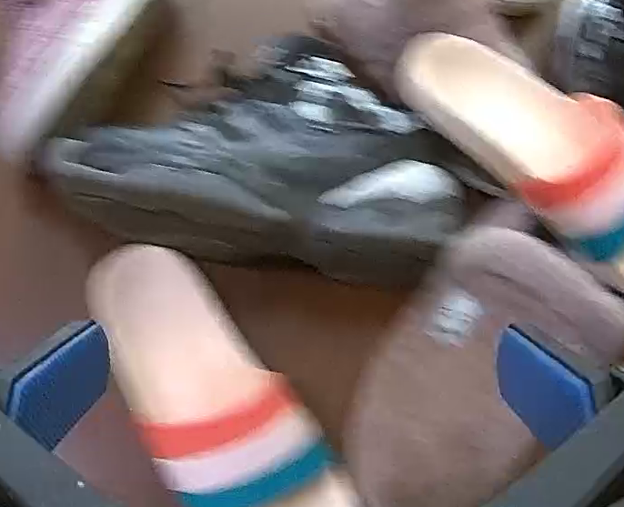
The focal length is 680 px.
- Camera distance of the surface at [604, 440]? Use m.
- 0.079 m
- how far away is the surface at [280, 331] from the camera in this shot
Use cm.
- 47.2 cm
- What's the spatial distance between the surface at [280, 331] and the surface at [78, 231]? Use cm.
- 16.9 cm
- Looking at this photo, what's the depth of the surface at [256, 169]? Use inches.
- 16.4 in
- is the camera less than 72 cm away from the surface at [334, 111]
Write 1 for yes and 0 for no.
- 1
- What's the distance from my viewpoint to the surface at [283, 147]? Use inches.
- 16.5 in
